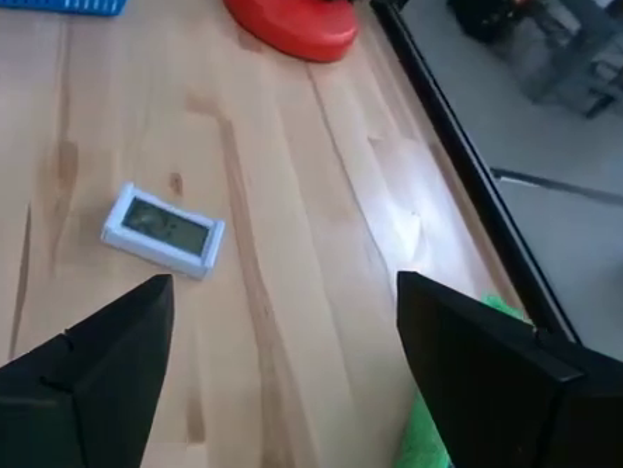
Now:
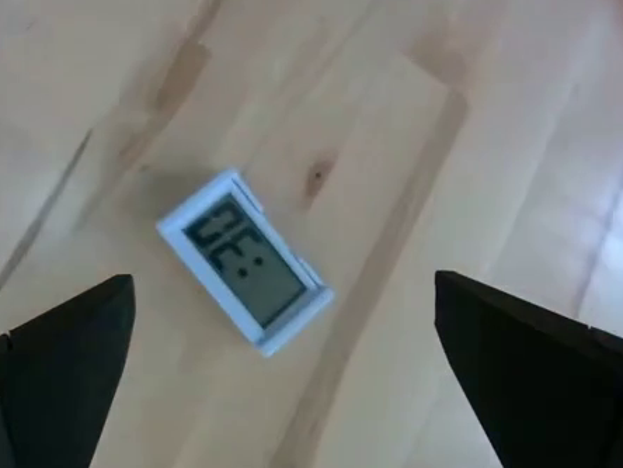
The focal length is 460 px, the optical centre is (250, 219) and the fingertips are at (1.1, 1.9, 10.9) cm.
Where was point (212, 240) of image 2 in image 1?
[140, 223]
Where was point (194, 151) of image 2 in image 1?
[98, 192]
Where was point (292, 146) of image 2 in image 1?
[152, 172]
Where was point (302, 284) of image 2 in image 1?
[204, 227]
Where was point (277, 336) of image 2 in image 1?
[209, 254]
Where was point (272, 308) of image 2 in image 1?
[198, 244]
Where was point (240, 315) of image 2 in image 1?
[182, 255]
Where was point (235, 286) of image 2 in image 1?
[169, 241]
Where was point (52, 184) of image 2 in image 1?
[20, 243]
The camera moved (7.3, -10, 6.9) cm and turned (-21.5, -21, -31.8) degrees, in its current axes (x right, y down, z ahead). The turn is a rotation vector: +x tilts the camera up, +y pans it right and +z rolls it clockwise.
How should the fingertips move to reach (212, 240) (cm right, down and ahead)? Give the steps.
In image 1: (140, 223)
Lens distortion: small
Corrected for the turn = (140, 223) rotated by (21.5, 21, 31.8) degrees = (368, 35)
Shift in y = 35 - 240 = -205 px
Pixels from centre = 35 - 219 = -184 px
Depth = (focal length * move down - pixels from centre * move ahead) / shift = (460 * (-10) - (-184) * 6.9) / (-205) = (-4600 - (-1269.6)) / (-205) = -3330.4 / (-205) = 16.2 cm
Right of the camera = (x - centre x) * depth / focal length = (212 - 250) * 16.2 / 460 = -1.3 cm
Down from the camera = (y - centre y) * depth / focal length = (240 - 219) * 16.2 / 460 = 0.7 cm
Offset = (right, down, depth) - fingertips = (-1.3, 0.7, 16.2) - (1.1, 1.9, 10.9) = (-2.4, -1.2, 5.3) cm
Between the fingers? no
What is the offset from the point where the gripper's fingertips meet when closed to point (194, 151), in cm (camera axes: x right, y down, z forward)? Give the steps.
In image 1: (98, 192)
Lens distortion: small
Corrected for the turn = (98, 192) rotated by (21.5, 21, 31.8) degrees = (348, -19)
Shift in y = -19 - 151 = -170 px
Pixels from centre = -19 - 219 = -238 px
Depth = (focal length * move down - pixels from centre * move ahead) / shift = (460 * (-10) - (-238) * 6.9) / (-170) = (-4600 - (-1642.2)) / (-170) = -2957.8 / (-170) = 17.4 cm
Right of the camera = (x - centre x) * depth / focal length = (194 - 250) * 17.4 / 460 = -2.1 cm
Down from the camera = (y - centre y) * depth / focal length = (151 - 219) * 17.4 / 460 = -2.6 cm
Offset = (right, down, depth) - fingertips = (-2.1, -2.6, 17.4) - (1.1, 1.9, 10.9) = (-3.2, -4.5, 6.5) cm
Between the fingers? no
